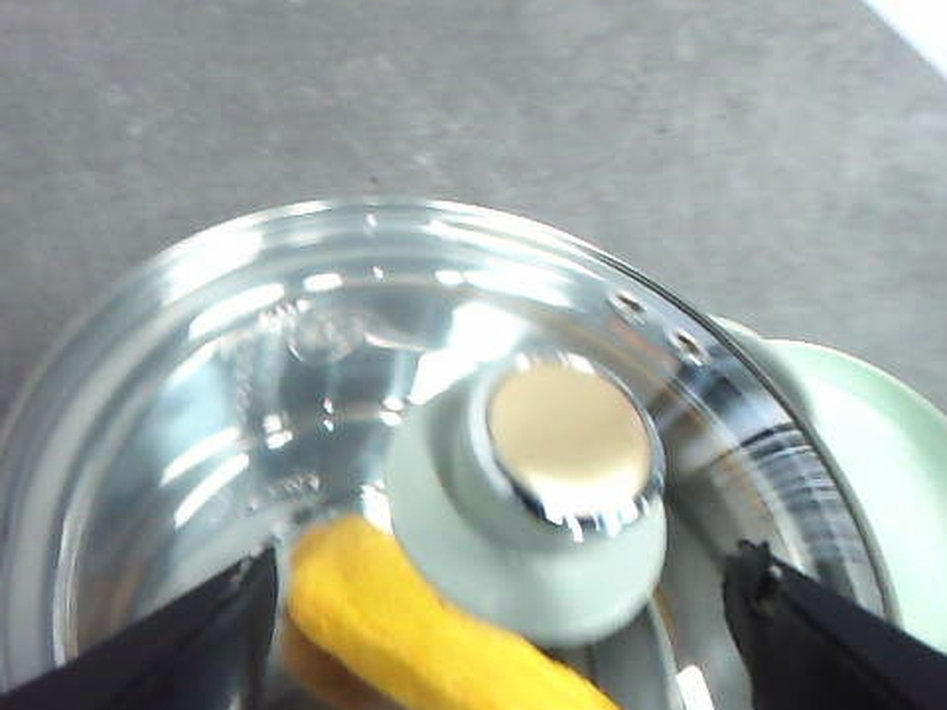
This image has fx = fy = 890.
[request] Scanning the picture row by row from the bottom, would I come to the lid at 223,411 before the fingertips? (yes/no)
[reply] No.
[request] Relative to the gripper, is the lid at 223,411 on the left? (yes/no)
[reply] Yes
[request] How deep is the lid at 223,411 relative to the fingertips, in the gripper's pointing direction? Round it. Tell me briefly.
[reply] Still 14 cm.
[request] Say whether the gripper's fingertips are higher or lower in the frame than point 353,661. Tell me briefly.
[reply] The gripper's fingertips are higher in the frame.
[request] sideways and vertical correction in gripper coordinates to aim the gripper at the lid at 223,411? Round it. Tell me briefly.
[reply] Go 9 cm left and 3 cm down.
